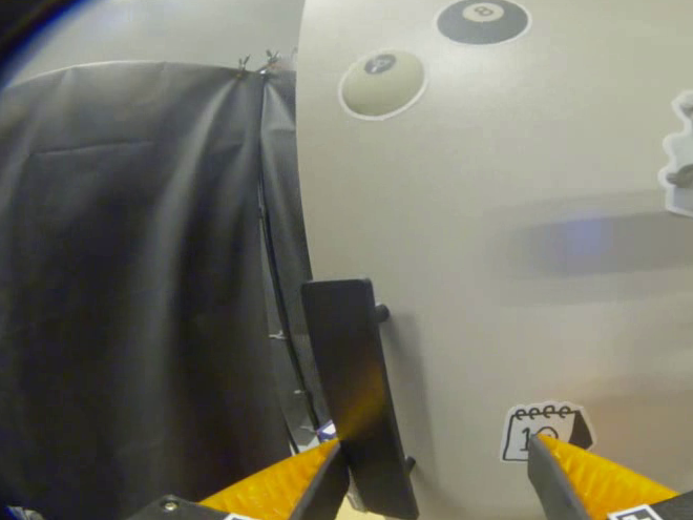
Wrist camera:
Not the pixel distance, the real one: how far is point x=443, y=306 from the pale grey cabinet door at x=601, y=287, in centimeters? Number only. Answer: 6
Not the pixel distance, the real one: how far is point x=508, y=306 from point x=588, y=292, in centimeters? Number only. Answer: 3
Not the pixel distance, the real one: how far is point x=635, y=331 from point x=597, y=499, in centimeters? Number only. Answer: 7
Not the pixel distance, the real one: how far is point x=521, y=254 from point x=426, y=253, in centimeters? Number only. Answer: 4
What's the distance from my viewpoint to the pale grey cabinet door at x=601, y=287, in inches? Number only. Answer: 4
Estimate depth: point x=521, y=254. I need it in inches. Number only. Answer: 4
